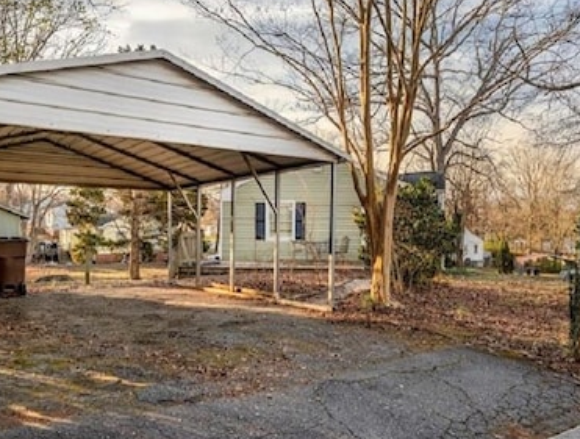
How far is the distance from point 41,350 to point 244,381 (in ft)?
8.89

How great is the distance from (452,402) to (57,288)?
36.0 ft

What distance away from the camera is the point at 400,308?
8963 millimetres

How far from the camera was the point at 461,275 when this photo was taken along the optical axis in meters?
15.8

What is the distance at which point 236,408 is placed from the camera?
14.3 ft

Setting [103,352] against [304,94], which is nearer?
[103,352]

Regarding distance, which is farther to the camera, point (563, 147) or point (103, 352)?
point (563, 147)

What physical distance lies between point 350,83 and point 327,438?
7.24 meters

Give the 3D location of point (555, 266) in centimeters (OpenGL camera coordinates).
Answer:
(1217, -215, -2350)

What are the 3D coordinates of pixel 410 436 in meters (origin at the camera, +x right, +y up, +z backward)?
(0.92, -1.66, -3.97)

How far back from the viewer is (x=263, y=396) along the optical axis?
4.70 meters

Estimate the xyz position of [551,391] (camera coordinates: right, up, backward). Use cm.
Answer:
(259, -171, -506)

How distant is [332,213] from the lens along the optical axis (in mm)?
9241

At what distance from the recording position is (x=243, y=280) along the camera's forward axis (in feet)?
45.8

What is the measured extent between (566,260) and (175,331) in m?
5.13

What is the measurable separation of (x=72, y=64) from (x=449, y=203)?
2033 centimetres

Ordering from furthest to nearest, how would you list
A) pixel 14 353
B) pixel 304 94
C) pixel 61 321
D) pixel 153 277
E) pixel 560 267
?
pixel 560 267
pixel 153 277
pixel 304 94
pixel 61 321
pixel 14 353

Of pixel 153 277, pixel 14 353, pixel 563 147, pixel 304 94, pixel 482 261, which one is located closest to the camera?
pixel 14 353

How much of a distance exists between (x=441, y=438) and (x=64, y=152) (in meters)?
9.84

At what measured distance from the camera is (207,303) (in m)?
10.2

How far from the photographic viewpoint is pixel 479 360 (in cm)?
601

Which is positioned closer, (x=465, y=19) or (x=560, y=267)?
(x=465, y=19)

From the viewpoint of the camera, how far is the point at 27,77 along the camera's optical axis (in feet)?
20.5
